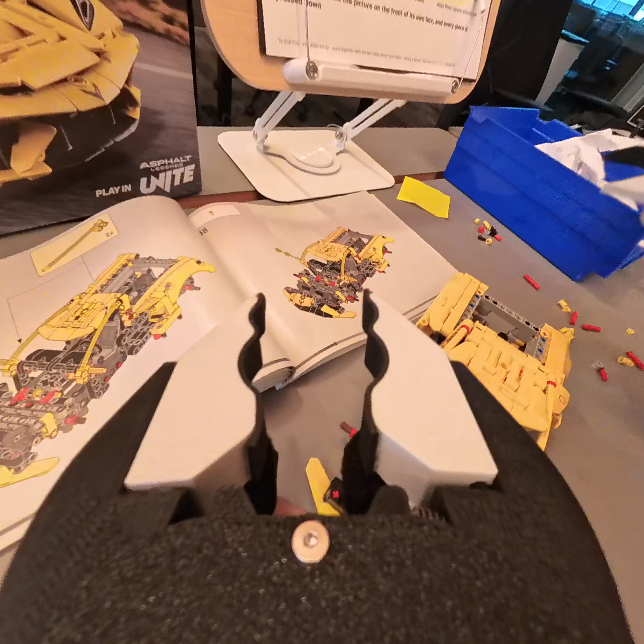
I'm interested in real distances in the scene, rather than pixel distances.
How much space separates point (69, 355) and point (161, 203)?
0.14m

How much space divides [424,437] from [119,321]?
0.21 metres

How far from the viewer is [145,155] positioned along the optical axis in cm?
27.8

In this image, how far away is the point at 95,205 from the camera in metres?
0.28

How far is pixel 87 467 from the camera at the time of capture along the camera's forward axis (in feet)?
0.21

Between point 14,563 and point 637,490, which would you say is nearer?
point 14,563

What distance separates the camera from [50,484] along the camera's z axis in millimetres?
160

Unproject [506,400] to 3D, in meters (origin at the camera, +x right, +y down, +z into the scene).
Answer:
(0.111, 0.047, 0.189)

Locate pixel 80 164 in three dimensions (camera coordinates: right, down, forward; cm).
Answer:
(-19.3, -12.6, 24.9)

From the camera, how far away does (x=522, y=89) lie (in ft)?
3.90

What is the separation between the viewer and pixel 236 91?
2.12 metres

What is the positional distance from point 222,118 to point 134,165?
1.80m

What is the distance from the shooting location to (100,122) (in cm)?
24.1

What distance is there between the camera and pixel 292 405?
0.734 ft

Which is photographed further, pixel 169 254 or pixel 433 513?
pixel 169 254

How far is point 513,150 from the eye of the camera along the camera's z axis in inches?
16.97

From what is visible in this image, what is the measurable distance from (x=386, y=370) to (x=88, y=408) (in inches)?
7.03

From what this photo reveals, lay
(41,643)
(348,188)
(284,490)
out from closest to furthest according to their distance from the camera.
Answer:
(41,643) < (284,490) < (348,188)

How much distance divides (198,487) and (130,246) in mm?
222

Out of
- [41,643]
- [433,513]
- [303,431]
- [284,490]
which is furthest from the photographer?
[303,431]

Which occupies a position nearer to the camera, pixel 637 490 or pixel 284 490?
pixel 284 490

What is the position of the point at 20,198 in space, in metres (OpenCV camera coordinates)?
(-0.230, -0.094, 0.237)

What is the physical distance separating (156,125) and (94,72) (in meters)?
0.05
